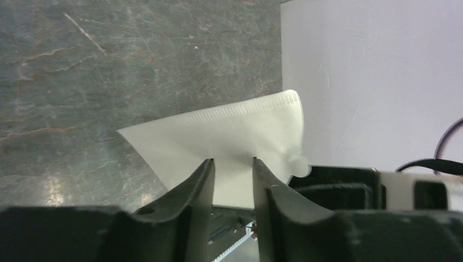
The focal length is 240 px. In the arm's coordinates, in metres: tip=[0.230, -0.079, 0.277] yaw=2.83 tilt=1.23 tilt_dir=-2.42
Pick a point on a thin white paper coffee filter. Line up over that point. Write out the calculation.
Thin white paper coffee filter: at (230, 133)
Spot straight below the gripper: (232, 161)
Gap right in the picture ≈ -0.007 m
Gap up in the picture ≈ 0.018 m
Picture right, in the arm's axes = (cos(yaw), sin(yaw)) = (cos(2.83), sin(2.83)) = (-0.952, 0.307)
Picture up, in the arm's axes = (-sin(yaw), cos(yaw)) = (-0.307, -0.952)
Move = gap right · picture right + gap up · picture up = -0.007 · (-0.952, 0.307) + 0.018 · (-0.307, -0.952) = (0.001, -0.019) m
Target = tip + move = (0.230, -0.079) + (0.001, -0.019) = (0.231, -0.098) m
Length of the move = √(0.001² + (-0.019)²) = 0.019 m
Already lined up (within 0.02 m)? 0.019 < 0.02, so yes
